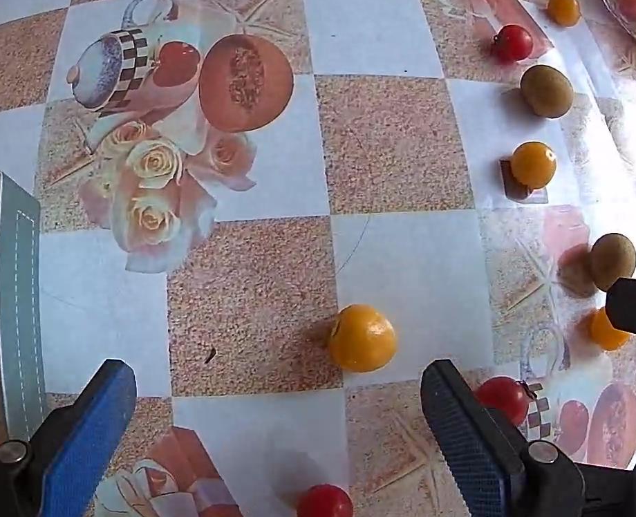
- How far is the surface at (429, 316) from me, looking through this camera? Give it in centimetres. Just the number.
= 16.4
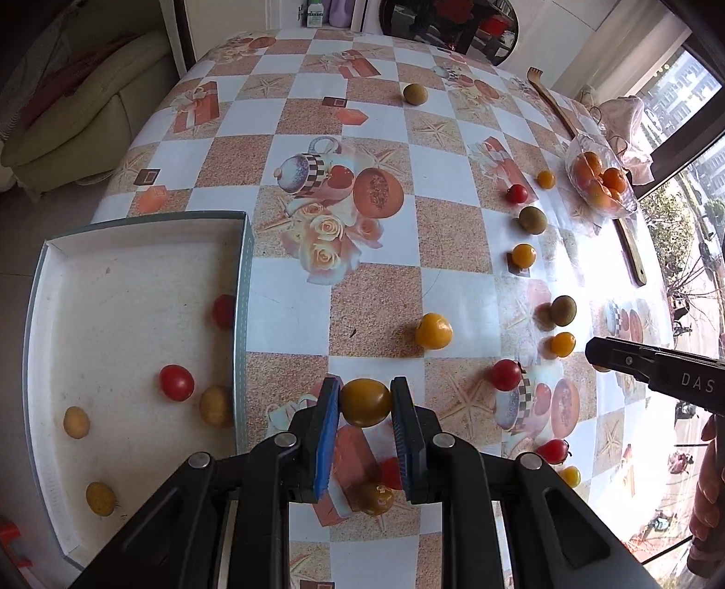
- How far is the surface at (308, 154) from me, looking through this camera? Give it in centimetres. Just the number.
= 23.0
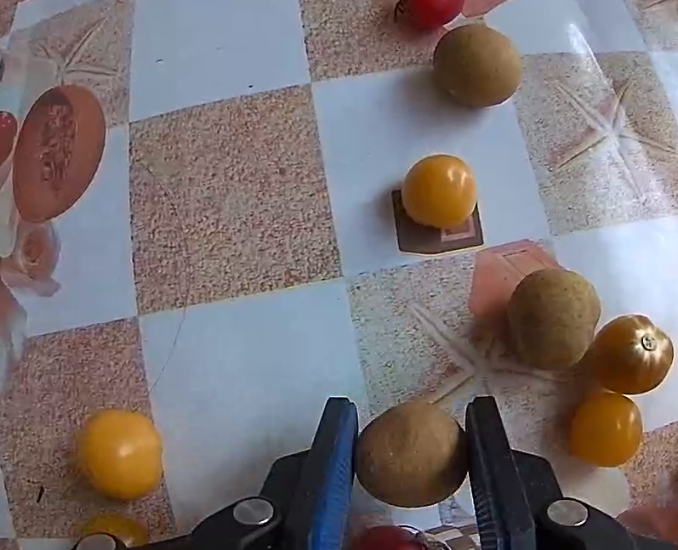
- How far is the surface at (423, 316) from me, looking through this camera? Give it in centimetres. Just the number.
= 14.8
